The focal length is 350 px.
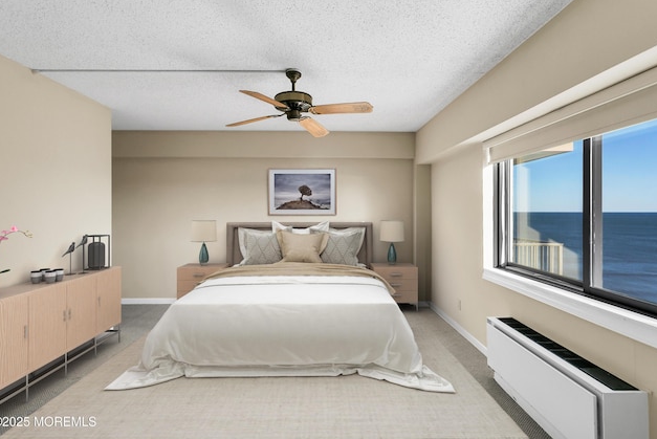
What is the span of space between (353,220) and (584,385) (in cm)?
366

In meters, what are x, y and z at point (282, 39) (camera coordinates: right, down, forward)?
(-0.31, -1.21, 2.34)

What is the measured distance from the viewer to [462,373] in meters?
2.84

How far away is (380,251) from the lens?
5.22m

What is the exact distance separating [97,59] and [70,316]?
2082 millimetres

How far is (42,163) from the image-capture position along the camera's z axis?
2.97m

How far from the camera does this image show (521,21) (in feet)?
6.91

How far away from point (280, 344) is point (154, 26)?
7.75ft

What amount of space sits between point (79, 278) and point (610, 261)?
3.95 meters

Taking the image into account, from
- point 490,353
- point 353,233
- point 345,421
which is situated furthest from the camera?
point 353,233

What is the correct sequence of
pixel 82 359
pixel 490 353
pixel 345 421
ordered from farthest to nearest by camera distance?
pixel 82 359
pixel 490 353
pixel 345 421

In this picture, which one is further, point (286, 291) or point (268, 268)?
point (268, 268)

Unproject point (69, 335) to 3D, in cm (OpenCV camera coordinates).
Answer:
(-213, 96, 288)

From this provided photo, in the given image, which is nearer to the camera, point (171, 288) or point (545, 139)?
point (545, 139)

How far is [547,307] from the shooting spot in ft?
7.90

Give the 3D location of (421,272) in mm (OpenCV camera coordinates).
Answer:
(1356, 778, 5094)

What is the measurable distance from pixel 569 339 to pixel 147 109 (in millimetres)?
4421

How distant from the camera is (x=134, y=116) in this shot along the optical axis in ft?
13.9

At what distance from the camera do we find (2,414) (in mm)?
2316

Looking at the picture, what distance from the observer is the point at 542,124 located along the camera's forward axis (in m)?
2.45

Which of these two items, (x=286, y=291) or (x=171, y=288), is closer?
(x=286, y=291)

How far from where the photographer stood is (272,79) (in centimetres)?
301

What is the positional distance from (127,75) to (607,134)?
3557mm
